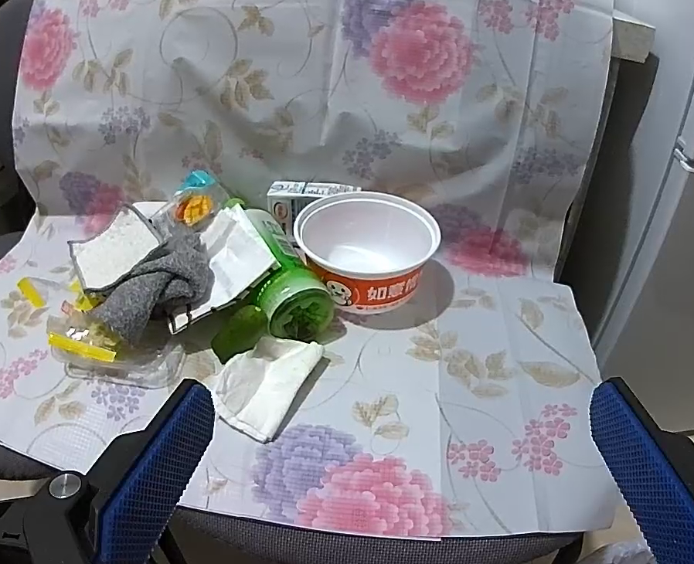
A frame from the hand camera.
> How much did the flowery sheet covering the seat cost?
Can't tell from the photo
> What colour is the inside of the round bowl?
White
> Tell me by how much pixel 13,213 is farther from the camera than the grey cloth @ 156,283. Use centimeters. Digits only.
56.8
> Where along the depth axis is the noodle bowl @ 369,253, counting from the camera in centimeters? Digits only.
54.1
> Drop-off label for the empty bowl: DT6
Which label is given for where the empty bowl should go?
The empty bowl should go to DT6.
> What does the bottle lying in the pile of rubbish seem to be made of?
Clear green plastic
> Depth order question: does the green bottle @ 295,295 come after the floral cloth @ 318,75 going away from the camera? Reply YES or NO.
NO
